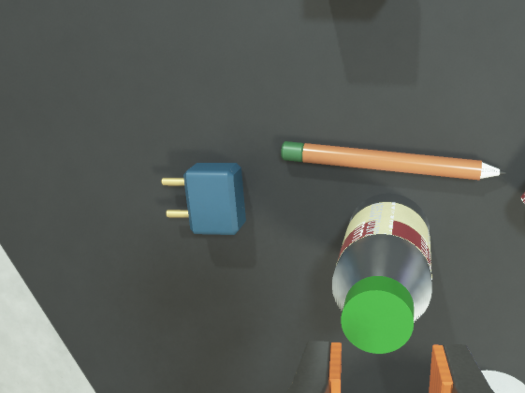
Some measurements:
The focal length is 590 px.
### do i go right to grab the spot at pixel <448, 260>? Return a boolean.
true

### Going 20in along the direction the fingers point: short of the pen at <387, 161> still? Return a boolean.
false

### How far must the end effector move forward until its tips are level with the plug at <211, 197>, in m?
0.185m

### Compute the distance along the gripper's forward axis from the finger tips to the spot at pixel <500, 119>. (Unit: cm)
18.8cm

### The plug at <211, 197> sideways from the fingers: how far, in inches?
left: 3.3in

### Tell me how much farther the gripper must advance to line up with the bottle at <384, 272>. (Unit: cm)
11.2cm

